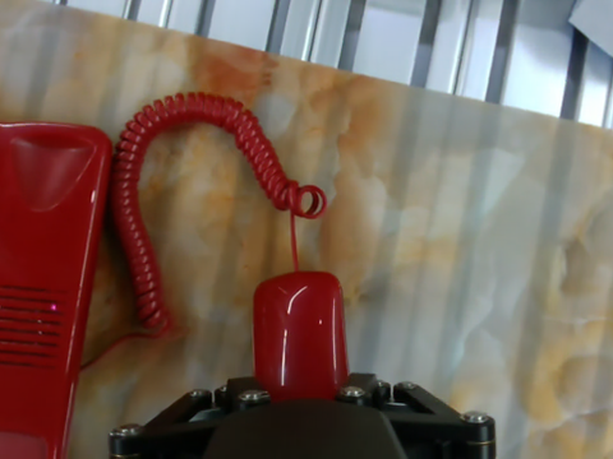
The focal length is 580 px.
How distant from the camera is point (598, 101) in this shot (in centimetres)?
30.7

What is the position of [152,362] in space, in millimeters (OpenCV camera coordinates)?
(-80, 70, 300)

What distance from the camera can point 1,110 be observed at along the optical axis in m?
0.31

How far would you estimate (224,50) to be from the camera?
1.026 ft

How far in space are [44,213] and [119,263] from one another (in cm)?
4.5

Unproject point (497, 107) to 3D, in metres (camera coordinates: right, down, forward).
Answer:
(0.101, -0.064, 0.306)

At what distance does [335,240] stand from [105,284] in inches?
4.82

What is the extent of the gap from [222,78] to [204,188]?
60mm

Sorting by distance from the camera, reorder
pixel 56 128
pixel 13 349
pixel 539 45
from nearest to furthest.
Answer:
pixel 13 349 < pixel 56 128 < pixel 539 45

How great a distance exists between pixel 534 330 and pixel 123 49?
26.3 cm

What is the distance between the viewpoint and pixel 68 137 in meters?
0.29

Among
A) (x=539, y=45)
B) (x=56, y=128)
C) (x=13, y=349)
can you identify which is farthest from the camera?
(x=539, y=45)

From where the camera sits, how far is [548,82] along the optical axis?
308 millimetres

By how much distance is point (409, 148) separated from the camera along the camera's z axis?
306 mm

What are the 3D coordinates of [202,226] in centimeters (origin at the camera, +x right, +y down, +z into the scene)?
(-5.5, -0.2, 30.6)

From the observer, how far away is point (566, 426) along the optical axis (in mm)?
292

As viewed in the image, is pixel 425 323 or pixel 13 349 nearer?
pixel 13 349

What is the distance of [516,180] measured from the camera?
0.993ft

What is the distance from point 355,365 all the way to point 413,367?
0.097ft

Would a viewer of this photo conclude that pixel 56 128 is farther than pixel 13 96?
No

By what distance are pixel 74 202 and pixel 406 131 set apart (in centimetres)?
17.1

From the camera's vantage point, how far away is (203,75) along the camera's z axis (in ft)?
1.02
